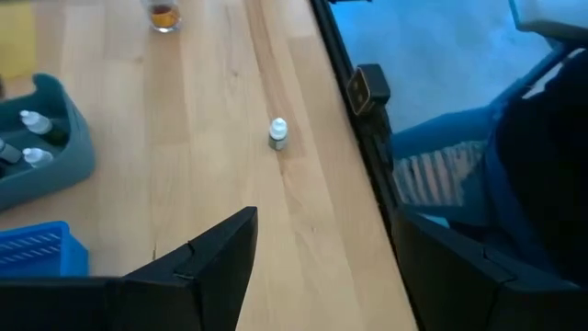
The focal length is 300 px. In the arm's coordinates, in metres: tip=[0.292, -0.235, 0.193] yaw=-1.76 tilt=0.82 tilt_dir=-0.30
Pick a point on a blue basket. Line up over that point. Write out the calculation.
Blue basket: pixel (41, 251)
Going straight down, the gripper lands at: (283, 279)
Offset right in the image ≈ -0.212 m
Offset up in the image ≈ 0.018 m
Image right, in the arm's axes = (cos(yaw), sin(yaw)) = (cos(-1.76), sin(-1.76)) = (-0.188, -0.982)
Image up, in the arm's axes = (-sin(yaw), cos(yaw)) = (0.982, -0.188)
Move = offset right · image right + offset up · image up = -0.212 · (-0.188, -0.982) + 0.018 · (0.982, -0.188) = (0.058, 0.205) m
Target = tip + move = (0.292, -0.235) + (0.058, 0.205) = (0.350, -0.030) m
Distance to move = √(0.058² + 0.205²) = 0.213 m
Lined up before moving (within 0.02 m)? 0.213 ≥ 0.02, so no
